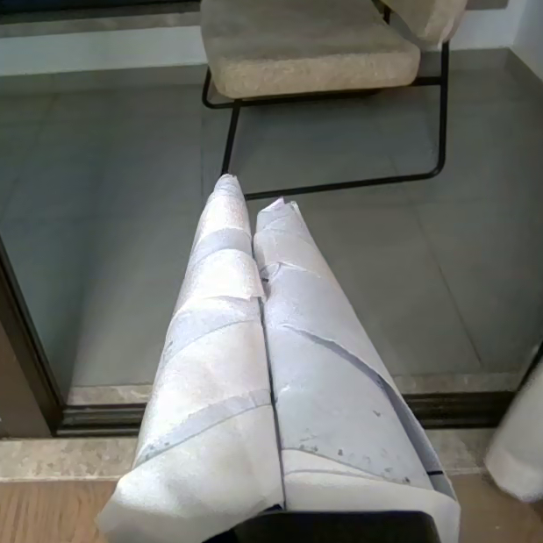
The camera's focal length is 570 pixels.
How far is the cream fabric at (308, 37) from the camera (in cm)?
155.2
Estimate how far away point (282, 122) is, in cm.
195.5
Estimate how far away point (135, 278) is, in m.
1.47
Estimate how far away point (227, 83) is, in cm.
144.4
